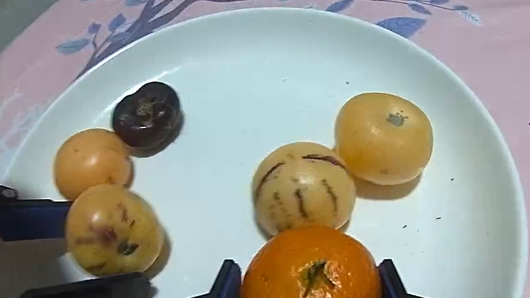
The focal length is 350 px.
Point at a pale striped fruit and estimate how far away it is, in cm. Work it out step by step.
Pixel: (304, 188)
Edge pixels: (251, 193), (354, 181)
Apparent span = sqrt((354 - 251)**2 + (193 - 181)**2) = 104 px
True span ~ 3.9 cm
Depth = focal length * true span / apparent span = 350 * 3.9 / 104 = 13.1 cm
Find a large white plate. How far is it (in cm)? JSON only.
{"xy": [475, 202], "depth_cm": 13.9}
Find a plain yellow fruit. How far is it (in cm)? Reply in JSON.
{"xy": [94, 162], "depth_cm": 14.5}
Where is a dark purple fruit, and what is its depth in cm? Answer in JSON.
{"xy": [147, 117], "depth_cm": 17.0}
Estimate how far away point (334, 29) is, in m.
0.200
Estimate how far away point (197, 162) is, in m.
0.179
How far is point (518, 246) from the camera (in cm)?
11.1
